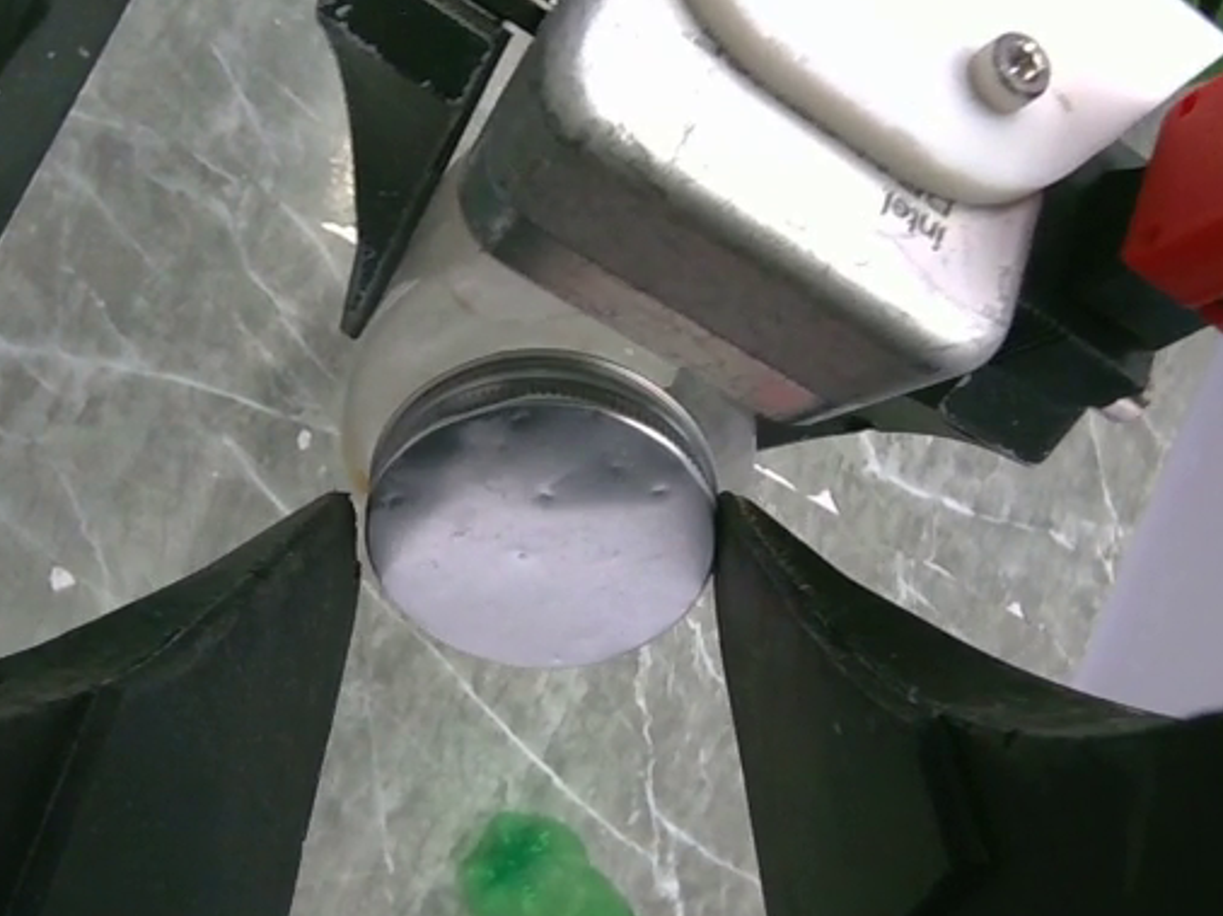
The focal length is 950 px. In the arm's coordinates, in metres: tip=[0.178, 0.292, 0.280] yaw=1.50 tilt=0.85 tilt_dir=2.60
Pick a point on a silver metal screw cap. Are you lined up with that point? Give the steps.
Silver metal screw cap: at (542, 491)
Where the gripper would land if it went straight down: (530, 518)
Offset right in the picture ≈ -0.003 m
Offset up in the picture ≈ 0.007 m
Picture right, in the arm's axes = (cos(yaw), sin(yaw)) = (cos(1.50), sin(1.50)) = (0.071, 0.997)
Picture up, in the arm's axes = (-sin(yaw), cos(yaw)) = (-0.997, 0.071)
Move = offset right × picture right + offset up × picture up = -0.003 × (0.071, 0.997) + 0.007 × (-0.997, 0.071) = (-0.007, -0.002) m
Goal = tip + move = (0.178, 0.292) + (-0.007, -0.002) = (0.171, 0.290) m
Distance to move = √((-0.007)² + (-0.002)²) = 0.007 m
Lined up (within 0.02 m)? 0.007 < 0.02, so yes
